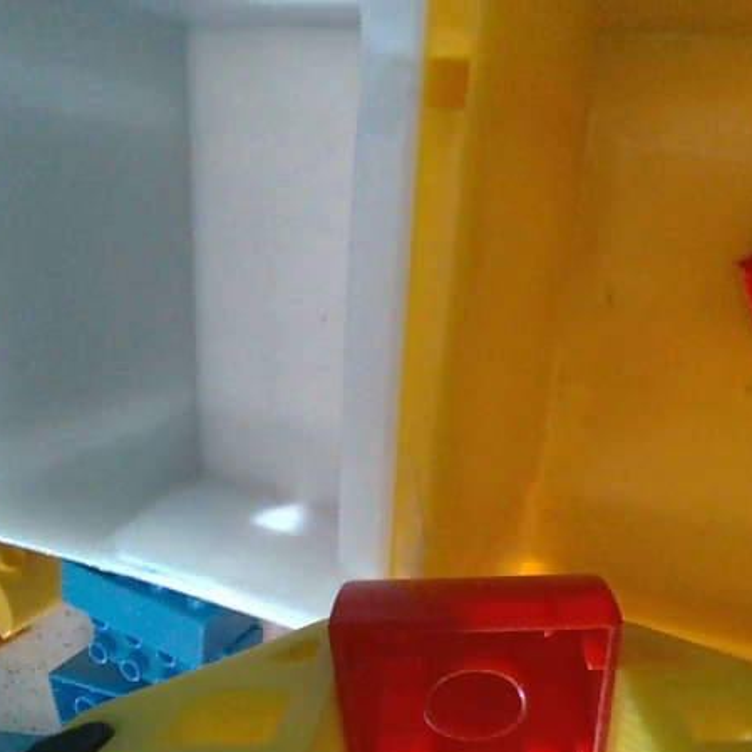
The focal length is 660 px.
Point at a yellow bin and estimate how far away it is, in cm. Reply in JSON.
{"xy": [603, 422], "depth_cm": 17.6}
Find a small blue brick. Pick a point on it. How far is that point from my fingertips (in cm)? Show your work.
Where the fingertips would meet: pixel (476, 652), depth: about 9.3 cm
Small blue brick: pixel (175, 623), depth: about 21.8 cm
Ahead = object depth - fingertip depth = 21.8 - 9.3 = 12.5 cm
Right of the fingertips: about -9.9 cm
Down from the fingertips: about 3.7 cm
Total distance = sqrt(ahead^2 + right^2 + down^2) = sqrt(12.5^2 + (-9.9)^2 + 3.7^2) = 16.4 cm
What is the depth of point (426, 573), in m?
0.12
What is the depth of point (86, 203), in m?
0.17
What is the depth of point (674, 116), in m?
0.15
